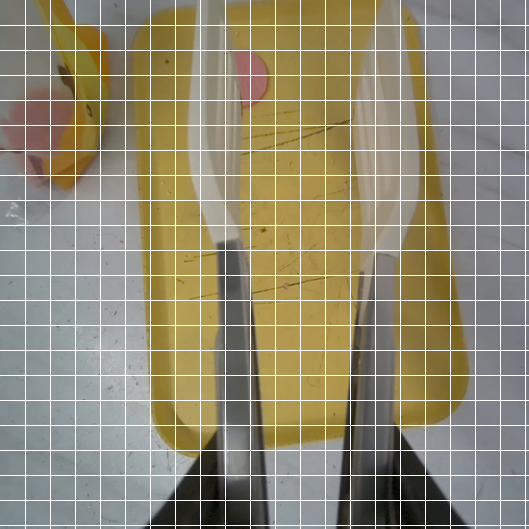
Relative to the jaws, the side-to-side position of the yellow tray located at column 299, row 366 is 0.6 centimetres left.
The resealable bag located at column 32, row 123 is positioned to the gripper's left.
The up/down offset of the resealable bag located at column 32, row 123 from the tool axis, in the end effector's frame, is 8.0 centimetres up.
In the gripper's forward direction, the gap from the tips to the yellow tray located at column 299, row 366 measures 10.0 centimetres.
